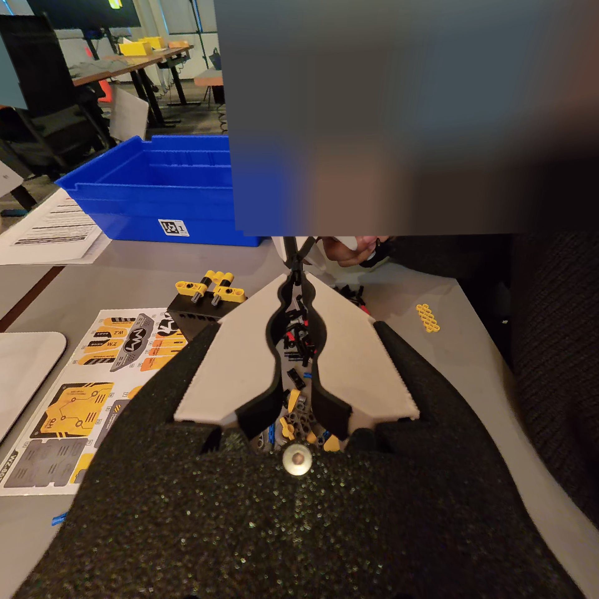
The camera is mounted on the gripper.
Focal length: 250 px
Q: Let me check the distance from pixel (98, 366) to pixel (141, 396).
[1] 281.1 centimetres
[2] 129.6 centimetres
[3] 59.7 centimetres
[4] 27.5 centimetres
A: 4
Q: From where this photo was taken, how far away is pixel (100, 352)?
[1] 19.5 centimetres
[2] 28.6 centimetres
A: 2
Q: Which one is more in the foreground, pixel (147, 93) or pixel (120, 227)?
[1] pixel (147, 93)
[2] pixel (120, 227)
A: 2
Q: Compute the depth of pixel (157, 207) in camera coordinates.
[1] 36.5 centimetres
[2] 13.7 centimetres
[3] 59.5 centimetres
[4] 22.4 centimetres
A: 1
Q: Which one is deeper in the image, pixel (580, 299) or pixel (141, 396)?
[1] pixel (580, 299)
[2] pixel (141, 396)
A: 1
